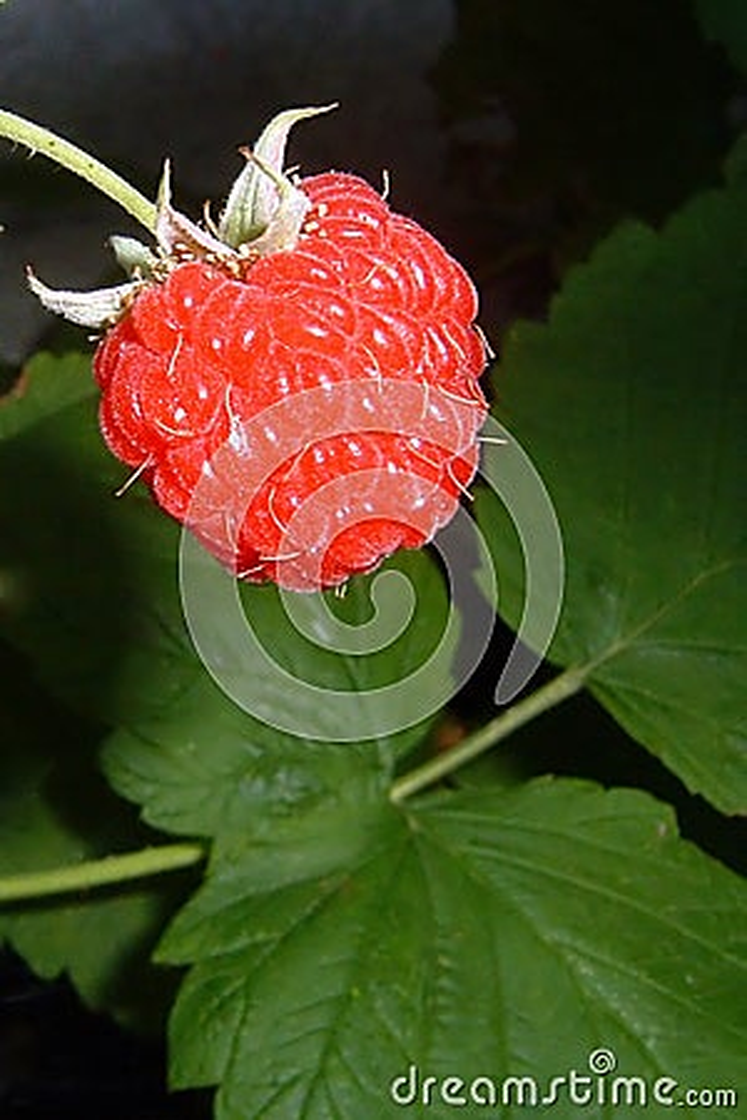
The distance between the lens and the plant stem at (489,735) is 18.3 centimeters.
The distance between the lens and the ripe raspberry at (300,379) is 13.0 centimeters.
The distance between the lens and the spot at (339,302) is 13.0 centimeters.
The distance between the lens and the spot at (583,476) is 18.8 centimeters.
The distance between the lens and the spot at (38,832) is 20.6 centimeters.
